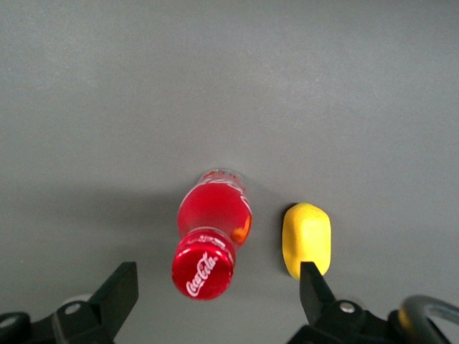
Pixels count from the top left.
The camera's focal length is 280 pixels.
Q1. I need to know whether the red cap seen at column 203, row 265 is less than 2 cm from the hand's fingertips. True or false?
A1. False.

